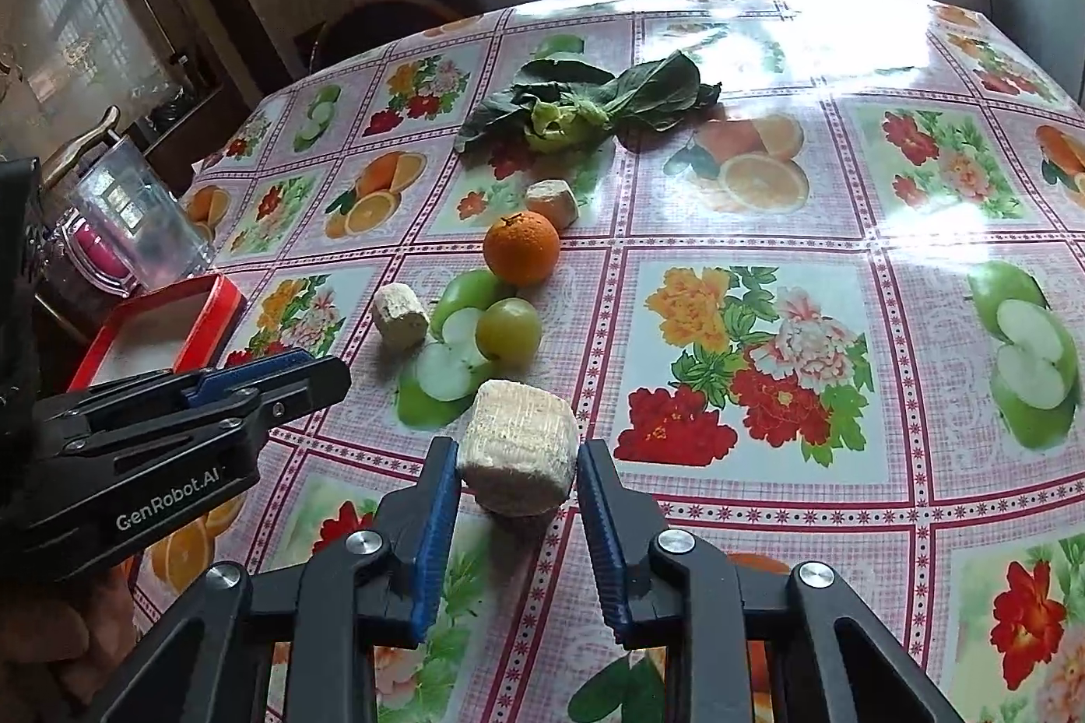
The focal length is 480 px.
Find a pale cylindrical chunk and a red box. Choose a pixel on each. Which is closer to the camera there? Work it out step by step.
Pale cylindrical chunk: pixel (521, 443), depth ≈ 11.5 cm
Red box: pixel (192, 299), depth ≈ 30.8 cm
Compare the depths: 11.5 < 30.8
Closer: pale cylindrical chunk
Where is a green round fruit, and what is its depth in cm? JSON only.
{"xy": [509, 330], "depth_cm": 18.1}
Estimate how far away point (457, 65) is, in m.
0.370
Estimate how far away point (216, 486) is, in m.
0.095
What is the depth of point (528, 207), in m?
0.235
